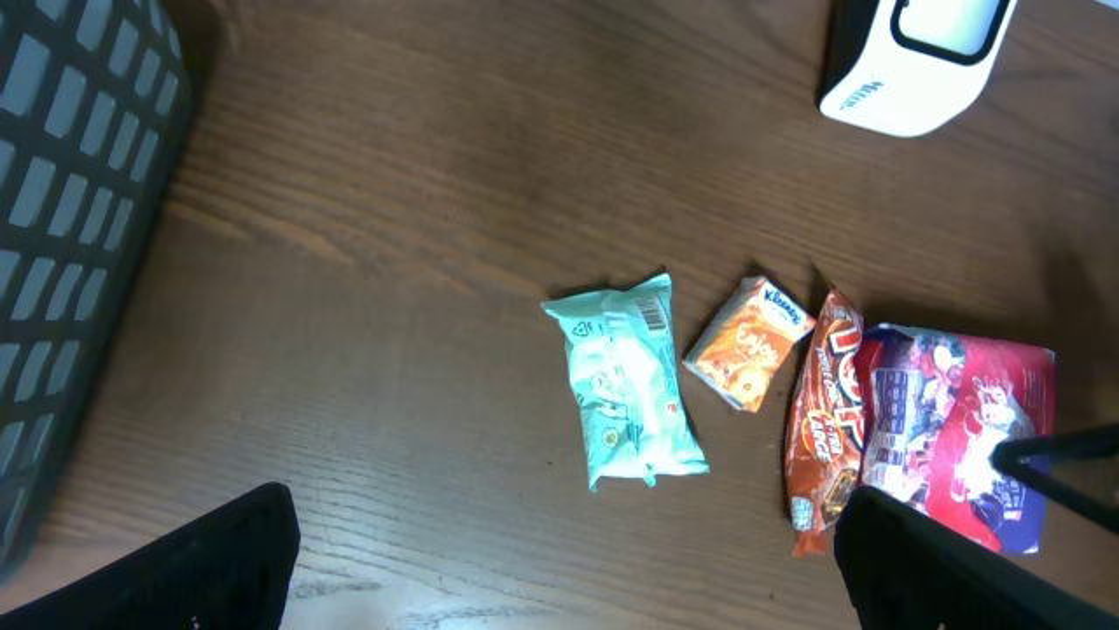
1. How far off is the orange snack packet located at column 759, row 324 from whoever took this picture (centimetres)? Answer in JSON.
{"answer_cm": 35.1}
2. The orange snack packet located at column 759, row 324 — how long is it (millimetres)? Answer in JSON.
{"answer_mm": 72}
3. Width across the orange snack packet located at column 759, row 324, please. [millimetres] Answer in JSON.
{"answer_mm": 48}
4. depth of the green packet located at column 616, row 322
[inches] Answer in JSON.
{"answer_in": 13.4}
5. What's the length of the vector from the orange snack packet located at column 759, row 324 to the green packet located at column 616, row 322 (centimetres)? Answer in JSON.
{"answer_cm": 9.0}
